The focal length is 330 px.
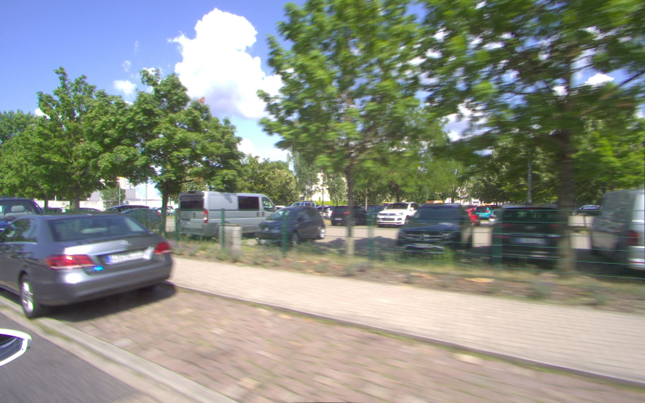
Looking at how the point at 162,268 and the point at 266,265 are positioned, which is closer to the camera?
the point at 162,268

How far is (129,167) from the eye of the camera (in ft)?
42.9

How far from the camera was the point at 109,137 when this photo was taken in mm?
12798

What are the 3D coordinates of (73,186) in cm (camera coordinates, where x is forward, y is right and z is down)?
(1905, -1440, -119)

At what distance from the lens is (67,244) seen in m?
4.44

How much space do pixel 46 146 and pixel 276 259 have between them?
54.6 feet

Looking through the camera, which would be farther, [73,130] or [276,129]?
[73,130]

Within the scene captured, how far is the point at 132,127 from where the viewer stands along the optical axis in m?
12.9

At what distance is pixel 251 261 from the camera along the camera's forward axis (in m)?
8.26

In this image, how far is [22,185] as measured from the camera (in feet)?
96.9

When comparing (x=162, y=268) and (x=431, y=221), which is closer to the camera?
(x=162, y=268)

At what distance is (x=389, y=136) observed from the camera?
9366 millimetres

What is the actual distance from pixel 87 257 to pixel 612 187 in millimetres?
25532

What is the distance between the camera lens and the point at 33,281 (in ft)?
14.6

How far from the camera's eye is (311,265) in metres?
7.72

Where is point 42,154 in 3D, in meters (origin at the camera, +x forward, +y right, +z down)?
(17.98, -15.27, -2.79)

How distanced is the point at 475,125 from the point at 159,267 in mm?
8370

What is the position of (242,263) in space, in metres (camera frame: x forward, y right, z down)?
(8.00, -1.95, 1.31)

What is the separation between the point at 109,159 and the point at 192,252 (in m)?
6.36

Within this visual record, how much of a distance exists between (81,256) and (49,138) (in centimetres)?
1719

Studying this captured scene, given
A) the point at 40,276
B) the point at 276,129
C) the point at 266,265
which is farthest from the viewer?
the point at 276,129

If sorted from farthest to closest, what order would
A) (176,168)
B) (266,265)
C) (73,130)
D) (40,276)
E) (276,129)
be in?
1. (73,130)
2. (176,168)
3. (276,129)
4. (266,265)
5. (40,276)

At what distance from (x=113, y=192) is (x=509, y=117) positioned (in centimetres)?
6327
